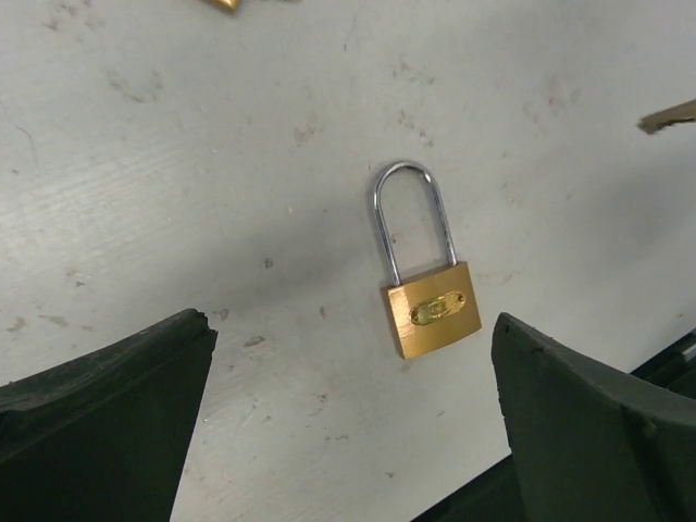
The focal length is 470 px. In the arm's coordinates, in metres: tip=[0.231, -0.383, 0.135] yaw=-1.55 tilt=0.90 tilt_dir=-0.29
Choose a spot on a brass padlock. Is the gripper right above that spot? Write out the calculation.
Brass padlock: at (432, 299)
Spot straight below the gripper: (277, 287)
Offset right in the image ≈ 0.091 m
Offset up in the image ≈ -0.008 m
Image right, in the arm's axes = (cos(yaw), sin(yaw)) = (cos(-1.55), sin(-1.55)) = (0.021, -1.000)
Image up, in the arm's axes = (-sin(yaw), cos(yaw)) = (1.000, 0.021)
Move = offset right * image right + offset up * image up = 0.091 * (0.021, -1.000) + (-0.008) * (1.000, 0.021) = (-0.006, -0.091) m
New position = tip + move = (0.231, -0.383) + (-0.006, -0.091) = (0.225, -0.474) m
Length of the move = sqrt((-0.006)^2 + (-0.091)^2) = 0.091 m
Lined up (within 0.02 m)? 0.091 >= 0.02, so no
